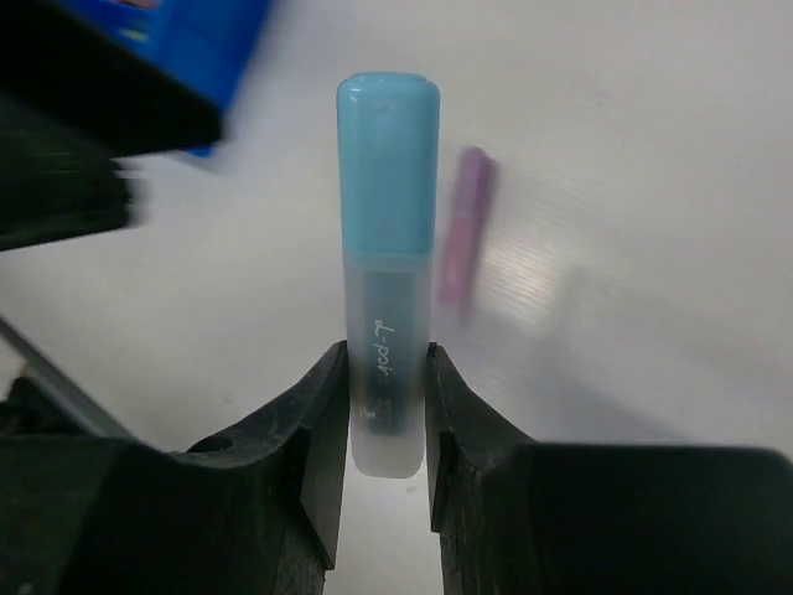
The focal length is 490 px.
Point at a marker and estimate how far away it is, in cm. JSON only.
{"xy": [389, 110], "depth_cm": 10.8}
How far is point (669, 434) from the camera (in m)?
0.26
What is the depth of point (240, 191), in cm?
39.1
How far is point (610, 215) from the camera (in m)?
0.28
